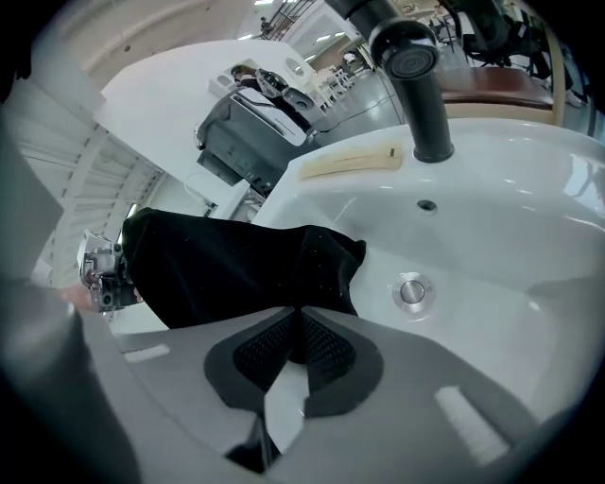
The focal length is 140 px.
Q: Give a pixel on a drain, and its distance along the optical axis in cm.
A: (412, 291), 17.4 centimetres
Q: How far does the camera sit from the beige bar?
A: About 19.3 centimetres
